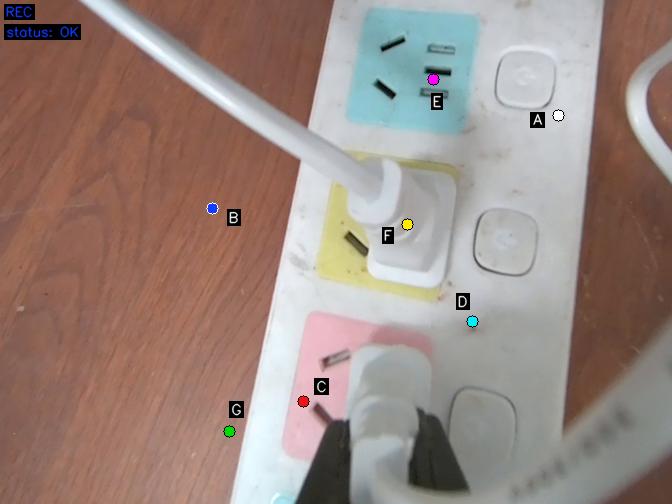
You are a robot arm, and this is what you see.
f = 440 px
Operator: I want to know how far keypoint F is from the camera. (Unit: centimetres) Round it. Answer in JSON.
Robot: {"estimate_cm": 9}
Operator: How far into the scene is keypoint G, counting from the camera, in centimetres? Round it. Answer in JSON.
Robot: {"estimate_cm": 15}
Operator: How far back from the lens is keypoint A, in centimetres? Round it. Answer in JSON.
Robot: {"estimate_cm": 11}
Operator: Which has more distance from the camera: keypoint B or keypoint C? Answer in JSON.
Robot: {"estimate": "keypoint B"}
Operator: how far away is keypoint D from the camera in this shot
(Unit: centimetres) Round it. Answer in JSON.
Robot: {"estimate_cm": 11}
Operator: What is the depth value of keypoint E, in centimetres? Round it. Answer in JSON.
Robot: {"estimate_cm": 11}
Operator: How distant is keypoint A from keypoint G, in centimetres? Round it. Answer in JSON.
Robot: {"estimate_cm": 13}
